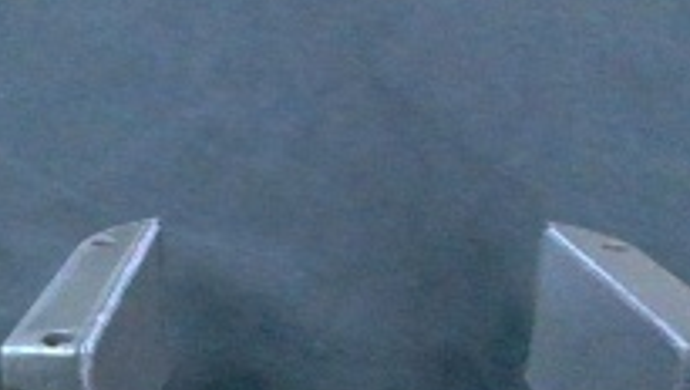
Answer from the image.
### depth of the surface at (553, 85)
Give it in centimetres. Round it. Just the number.
18

### Please determine how far apart the surface at (509, 378) and the cloth at (237, 58) are. Give it in centimetres. Round it. Just the number.
11

### Compare the depth of the cloth at (237, 58) and the surface at (355, 310); which is closer to the camera?
surface at (355, 310)

### Which is further off, the surface at (509, 378) or the surface at (159, 105)?
surface at (159, 105)

